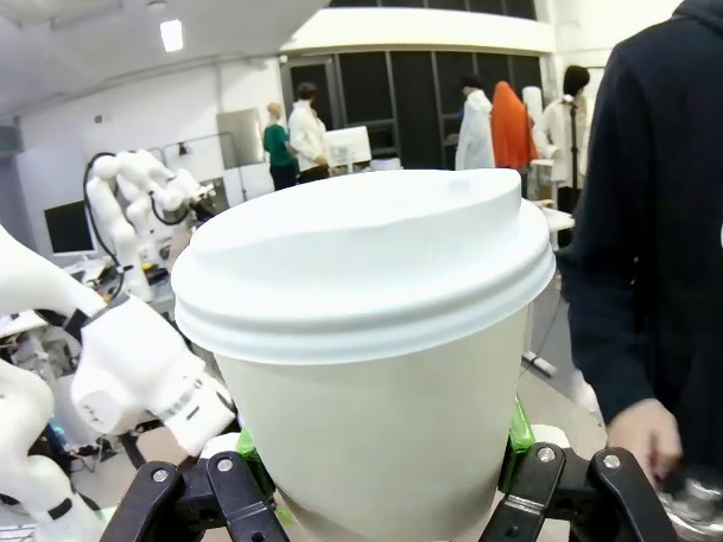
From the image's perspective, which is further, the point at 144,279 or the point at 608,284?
the point at 144,279

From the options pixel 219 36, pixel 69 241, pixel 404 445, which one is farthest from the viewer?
pixel 219 36

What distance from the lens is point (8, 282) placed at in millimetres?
404

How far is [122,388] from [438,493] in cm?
43.2

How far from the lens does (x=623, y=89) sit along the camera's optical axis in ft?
1.271

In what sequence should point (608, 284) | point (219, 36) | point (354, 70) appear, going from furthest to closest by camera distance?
point (354, 70)
point (219, 36)
point (608, 284)

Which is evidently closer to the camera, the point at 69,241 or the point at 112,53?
the point at 69,241

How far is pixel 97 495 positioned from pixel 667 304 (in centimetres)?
247.8

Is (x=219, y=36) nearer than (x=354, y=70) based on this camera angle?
Yes

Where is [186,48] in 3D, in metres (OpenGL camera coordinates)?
(-2.088, 2.681, -4.422)

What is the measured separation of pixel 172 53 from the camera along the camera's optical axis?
453.7 centimetres

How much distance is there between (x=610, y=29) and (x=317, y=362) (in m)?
7.664

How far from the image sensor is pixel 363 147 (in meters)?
5.109

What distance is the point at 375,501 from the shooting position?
87 millimetres

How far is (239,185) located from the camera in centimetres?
599.8

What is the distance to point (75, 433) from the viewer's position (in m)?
1.984

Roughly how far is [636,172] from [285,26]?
4.965 metres

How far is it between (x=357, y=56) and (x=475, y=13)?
2251 mm

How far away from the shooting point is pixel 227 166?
19.504 feet

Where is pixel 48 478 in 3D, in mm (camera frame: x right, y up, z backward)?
(-541, -350, -539)

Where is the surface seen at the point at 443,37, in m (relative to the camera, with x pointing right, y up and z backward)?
(1.315, 3.820, -6.275)

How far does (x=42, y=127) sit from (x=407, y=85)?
566.5cm

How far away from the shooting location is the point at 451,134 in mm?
7035
